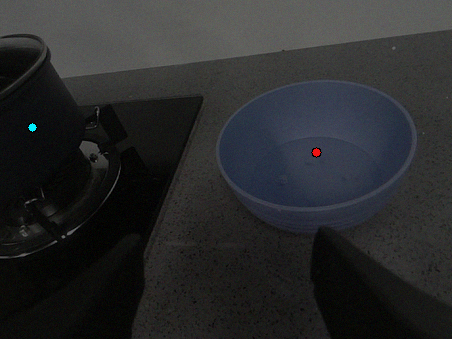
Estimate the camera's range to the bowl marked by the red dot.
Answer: 328 mm
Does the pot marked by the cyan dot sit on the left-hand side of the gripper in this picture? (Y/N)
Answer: Y
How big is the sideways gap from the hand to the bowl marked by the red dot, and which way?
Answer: Right: 85 mm
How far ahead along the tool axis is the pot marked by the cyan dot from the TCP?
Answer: 188 mm
